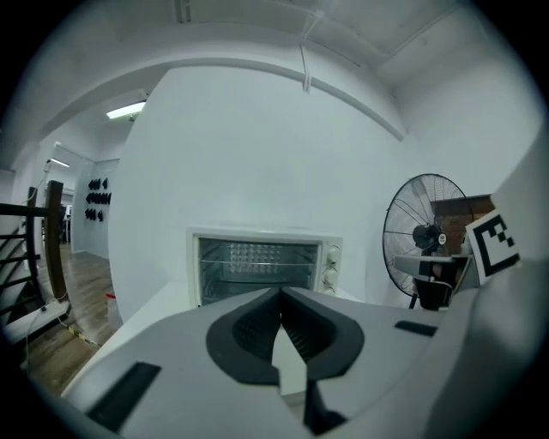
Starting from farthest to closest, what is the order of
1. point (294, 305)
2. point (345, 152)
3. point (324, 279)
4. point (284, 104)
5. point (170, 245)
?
point (345, 152)
point (284, 104)
point (170, 245)
point (324, 279)
point (294, 305)

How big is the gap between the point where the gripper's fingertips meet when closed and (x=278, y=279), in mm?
471

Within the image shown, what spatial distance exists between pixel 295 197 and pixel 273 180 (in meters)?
0.135

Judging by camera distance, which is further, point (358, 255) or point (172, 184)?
point (358, 255)

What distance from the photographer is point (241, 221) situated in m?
0.551

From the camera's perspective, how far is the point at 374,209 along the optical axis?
76.7cm

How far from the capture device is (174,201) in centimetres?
47.6

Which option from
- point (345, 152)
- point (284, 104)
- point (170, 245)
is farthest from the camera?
point (345, 152)

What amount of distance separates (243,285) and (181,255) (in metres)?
0.299

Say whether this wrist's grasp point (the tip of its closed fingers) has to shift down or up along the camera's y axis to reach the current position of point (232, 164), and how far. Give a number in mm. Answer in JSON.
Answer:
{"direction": "up", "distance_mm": 319}

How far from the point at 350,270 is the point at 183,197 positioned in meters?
0.969

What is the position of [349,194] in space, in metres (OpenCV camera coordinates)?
(0.441, -0.170, 0.709)

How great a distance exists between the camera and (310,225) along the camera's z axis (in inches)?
24.99

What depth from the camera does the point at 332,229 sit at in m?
0.670

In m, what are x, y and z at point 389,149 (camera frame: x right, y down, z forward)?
(1.040, -0.673, 0.874)

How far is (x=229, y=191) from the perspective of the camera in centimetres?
54.0

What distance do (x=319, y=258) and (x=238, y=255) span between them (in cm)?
33.4

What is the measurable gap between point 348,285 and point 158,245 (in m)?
1.042

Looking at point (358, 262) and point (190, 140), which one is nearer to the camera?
point (190, 140)

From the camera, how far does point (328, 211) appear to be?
0.666 metres

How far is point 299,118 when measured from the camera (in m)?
0.638

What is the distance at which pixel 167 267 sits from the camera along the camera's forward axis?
459 millimetres

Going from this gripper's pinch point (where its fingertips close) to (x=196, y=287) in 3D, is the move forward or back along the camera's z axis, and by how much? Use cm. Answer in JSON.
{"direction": "forward", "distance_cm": 16.8}

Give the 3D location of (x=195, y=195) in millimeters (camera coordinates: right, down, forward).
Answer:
(-350, -118, 501)

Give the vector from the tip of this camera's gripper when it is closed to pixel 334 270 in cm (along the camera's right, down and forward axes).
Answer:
(16.1, 8.6, 23.2)

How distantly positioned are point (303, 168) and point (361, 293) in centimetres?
89.5

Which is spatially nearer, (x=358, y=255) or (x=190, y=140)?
(x=190, y=140)
